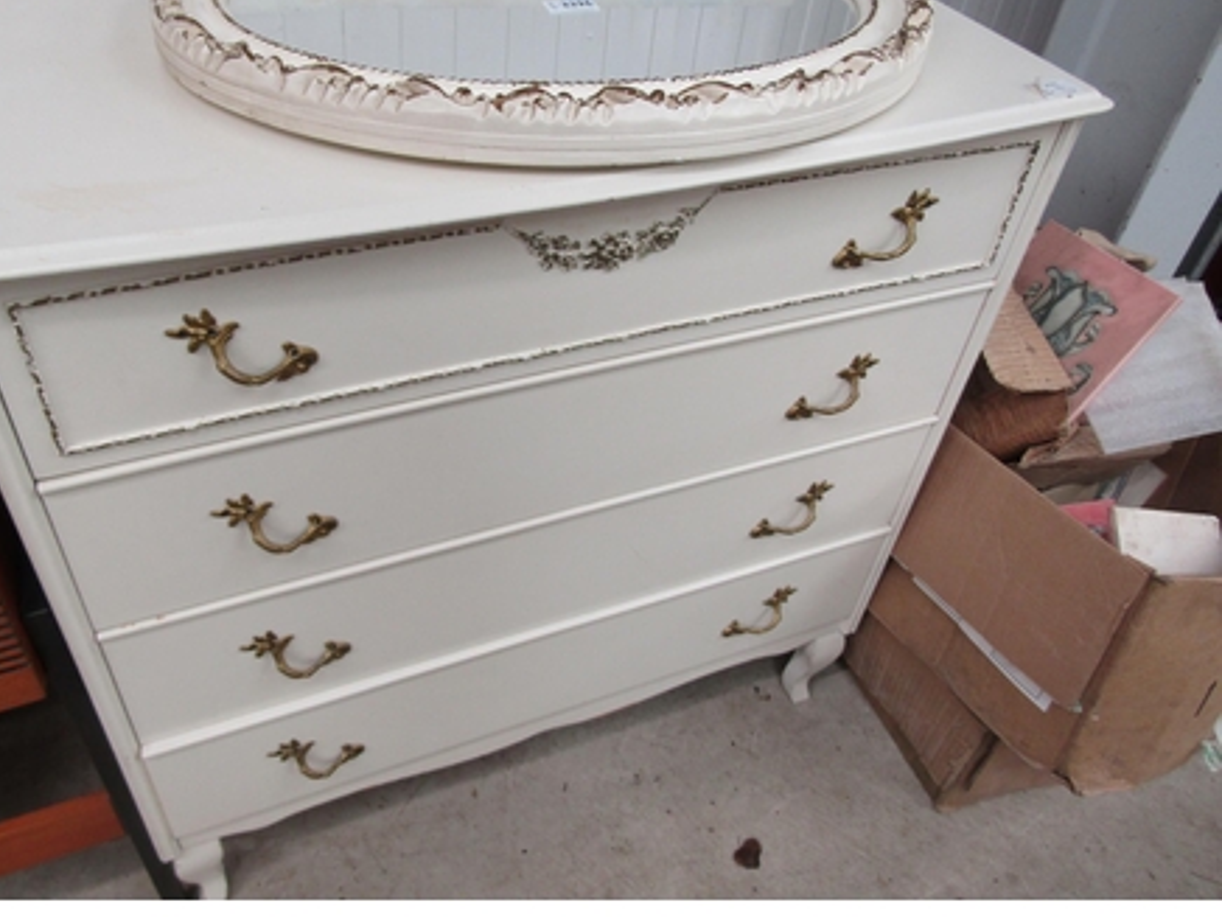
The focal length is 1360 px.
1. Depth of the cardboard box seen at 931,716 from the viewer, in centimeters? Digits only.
140.7
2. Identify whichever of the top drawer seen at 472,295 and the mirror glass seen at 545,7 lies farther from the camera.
mirror glass
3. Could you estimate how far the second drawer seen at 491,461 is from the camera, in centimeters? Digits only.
104.4
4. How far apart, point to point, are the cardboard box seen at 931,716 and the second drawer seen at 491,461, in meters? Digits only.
0.643
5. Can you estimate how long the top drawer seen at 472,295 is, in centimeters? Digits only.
71.3
